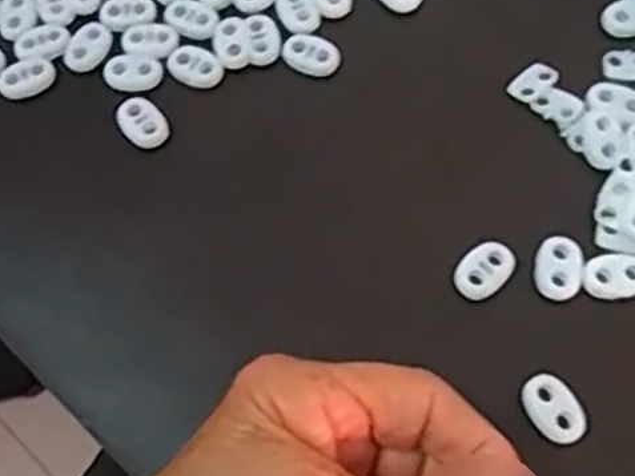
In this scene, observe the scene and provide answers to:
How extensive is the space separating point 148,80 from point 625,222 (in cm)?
18.6

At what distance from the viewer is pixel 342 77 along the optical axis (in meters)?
0.354

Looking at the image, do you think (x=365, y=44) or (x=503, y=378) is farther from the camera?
(x=365, y=44)

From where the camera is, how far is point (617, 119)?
1.119ft

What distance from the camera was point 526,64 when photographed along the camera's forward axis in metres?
0.355

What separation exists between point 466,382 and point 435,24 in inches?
5.62

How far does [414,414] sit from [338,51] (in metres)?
0.163

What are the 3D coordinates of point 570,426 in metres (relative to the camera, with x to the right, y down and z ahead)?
(0.081, 0.061, 0.300)

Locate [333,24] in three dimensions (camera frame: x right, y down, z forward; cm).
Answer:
(0.6, -8.6, 36.2)

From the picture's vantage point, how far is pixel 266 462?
23.2 cm

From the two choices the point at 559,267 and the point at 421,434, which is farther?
the point at 559,267

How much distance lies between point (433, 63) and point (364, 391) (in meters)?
0.159

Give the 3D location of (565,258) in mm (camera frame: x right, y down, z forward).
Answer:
(86, 7, 321)

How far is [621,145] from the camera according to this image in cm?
33.6

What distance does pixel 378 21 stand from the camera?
365 millimetres

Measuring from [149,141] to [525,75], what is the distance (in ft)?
0.483

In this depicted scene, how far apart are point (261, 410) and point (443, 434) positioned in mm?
51

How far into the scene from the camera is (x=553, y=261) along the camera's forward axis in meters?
0.320

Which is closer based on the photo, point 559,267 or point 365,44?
point 559,267

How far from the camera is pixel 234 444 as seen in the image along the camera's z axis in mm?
236

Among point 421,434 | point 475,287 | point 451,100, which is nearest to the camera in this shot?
point 421,434

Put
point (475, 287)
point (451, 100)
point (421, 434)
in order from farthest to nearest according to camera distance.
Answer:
point (451, 100), point (475, 287), point (421, 434)

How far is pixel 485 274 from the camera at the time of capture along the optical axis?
319 mm
